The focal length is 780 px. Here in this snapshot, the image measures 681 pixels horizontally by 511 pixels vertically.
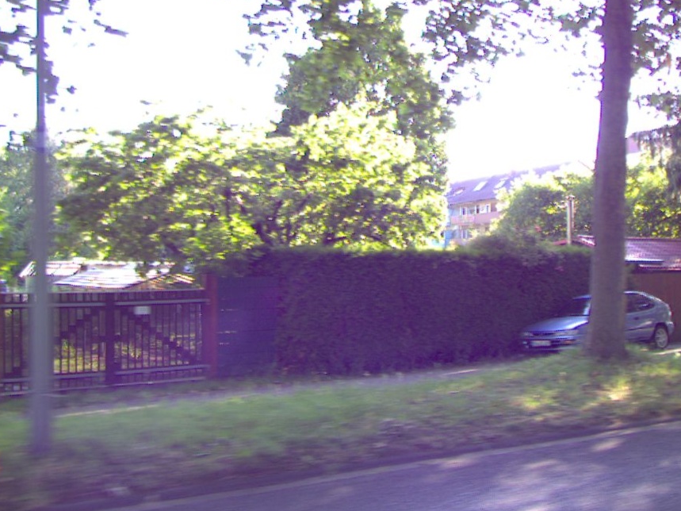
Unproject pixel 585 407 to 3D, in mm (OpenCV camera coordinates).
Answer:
(2263, 1349, 7259)

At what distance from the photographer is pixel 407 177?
18.6 m

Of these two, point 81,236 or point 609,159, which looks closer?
point 609,159

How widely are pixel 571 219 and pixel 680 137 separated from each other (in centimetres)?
624

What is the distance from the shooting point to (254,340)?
15.1m

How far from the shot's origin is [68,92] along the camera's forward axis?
27.3 ft

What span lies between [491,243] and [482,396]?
11003 mm

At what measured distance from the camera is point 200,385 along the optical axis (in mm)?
13006

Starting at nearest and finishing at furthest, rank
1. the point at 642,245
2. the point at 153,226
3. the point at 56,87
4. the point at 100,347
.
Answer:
the point at 56,87
the point at 100,347
the point at 153,226
the point at 642,245

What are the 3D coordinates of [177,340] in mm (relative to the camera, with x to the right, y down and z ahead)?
(-3016, 1504, 14374)

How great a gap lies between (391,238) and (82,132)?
769 cm

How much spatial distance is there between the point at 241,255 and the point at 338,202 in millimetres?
3296

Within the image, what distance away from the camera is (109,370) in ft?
44.9

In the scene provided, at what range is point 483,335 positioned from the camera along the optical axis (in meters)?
18.0

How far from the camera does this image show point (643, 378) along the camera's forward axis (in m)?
8.43

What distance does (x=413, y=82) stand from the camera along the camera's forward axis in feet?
47.1

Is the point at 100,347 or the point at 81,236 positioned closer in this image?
the point at 100,347

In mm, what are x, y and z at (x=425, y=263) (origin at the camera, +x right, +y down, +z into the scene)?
(1825, 158, 16943)

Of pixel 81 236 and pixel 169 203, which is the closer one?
pixel 169 203

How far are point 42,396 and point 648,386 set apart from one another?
8.81m

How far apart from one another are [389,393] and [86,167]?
12884 mm

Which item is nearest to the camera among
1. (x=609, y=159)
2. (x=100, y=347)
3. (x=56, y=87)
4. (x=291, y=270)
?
(x=56, y=87)

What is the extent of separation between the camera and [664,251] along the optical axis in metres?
26.0
